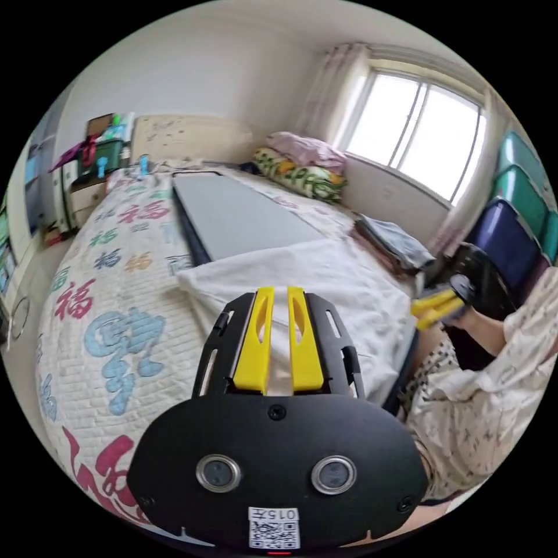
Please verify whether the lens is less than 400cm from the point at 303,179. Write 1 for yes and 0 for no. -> 1
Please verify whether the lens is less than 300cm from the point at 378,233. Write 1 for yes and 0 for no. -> 1
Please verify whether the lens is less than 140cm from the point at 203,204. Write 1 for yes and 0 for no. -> 1
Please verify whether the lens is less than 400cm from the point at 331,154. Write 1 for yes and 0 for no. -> 1
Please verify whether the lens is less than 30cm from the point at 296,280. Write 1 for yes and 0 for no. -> 0
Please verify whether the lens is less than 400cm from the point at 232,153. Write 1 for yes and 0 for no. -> 1
